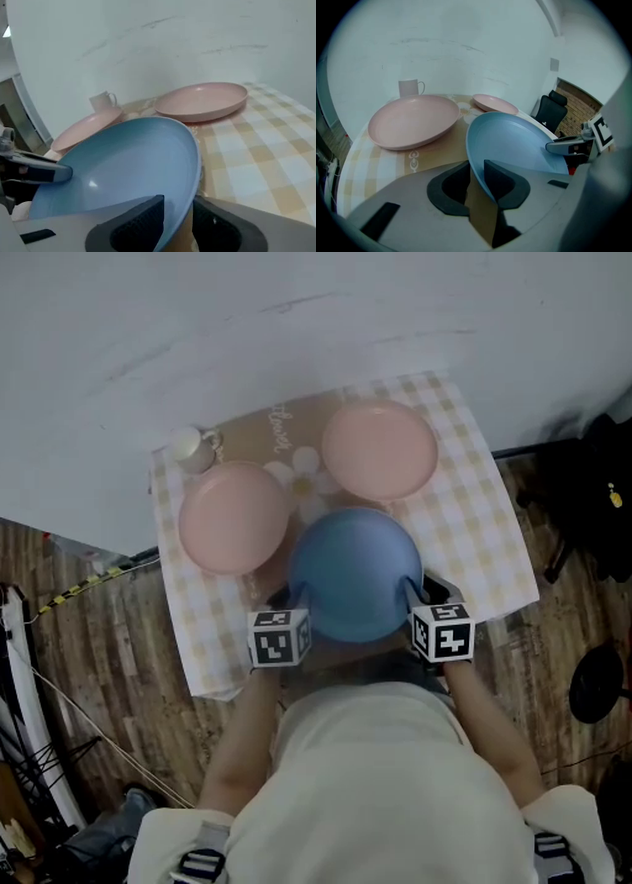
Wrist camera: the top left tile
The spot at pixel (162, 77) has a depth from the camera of 51.4 centimetres.
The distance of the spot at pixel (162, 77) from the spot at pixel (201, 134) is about 36.6 centimetres.
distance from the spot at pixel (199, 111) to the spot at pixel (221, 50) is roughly 30.0 centimetres
